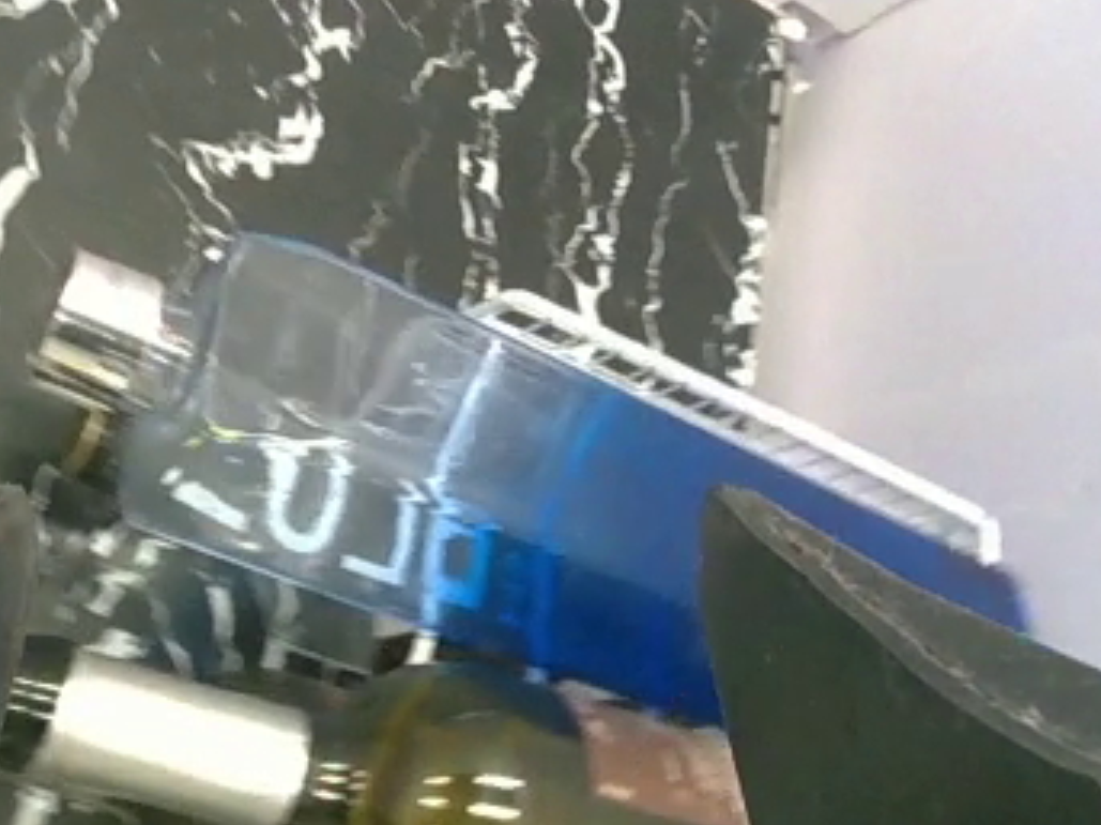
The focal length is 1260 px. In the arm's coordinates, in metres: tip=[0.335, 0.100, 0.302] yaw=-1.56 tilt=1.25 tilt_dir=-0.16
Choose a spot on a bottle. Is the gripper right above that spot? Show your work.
Bottle: at (521, 813)
Spot straight below the gripper: (61, 639)
Gap right in the image ≈ 0.102 m
Gap up in the image ≈ -0.034 m
Image right, in the arm's axes = (cos(yaw), sin(yaw)) = (cos(-1.56), sin(-1.56)) = (0.011, -1.000)
Image up, in the arm's axes = (-sin(yaw), cos(yaw)) = (1.000, 0.011)
Move = gap right * image right + gap up * image up = 0.102 * (0.011, -1.000) + (-0.034) * (1.000, 0.011) = (-0.033, -0.102) m
Target = tip + move = (0.335, 0.100) + (-0.033, -0.102) = (0.302, -0.002) m
Length of the move = sqrt((-0.033)^2 + (-0.102)^2) = 0.107 m
Lined up (within 0.02 m)? 0.107 >= 0.02, so no
